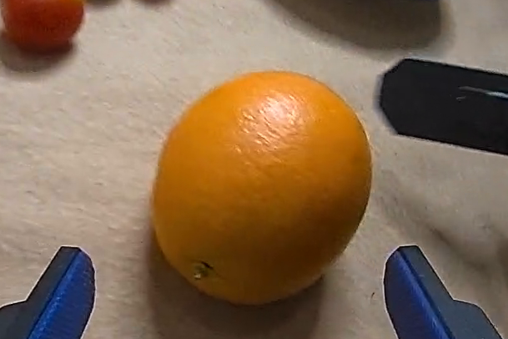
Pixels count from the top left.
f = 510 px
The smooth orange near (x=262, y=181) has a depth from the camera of 123 mm.
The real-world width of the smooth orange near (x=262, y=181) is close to 64 mm.
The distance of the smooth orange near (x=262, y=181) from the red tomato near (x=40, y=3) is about 106 mm.
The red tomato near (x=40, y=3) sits 170 mm from the camera.
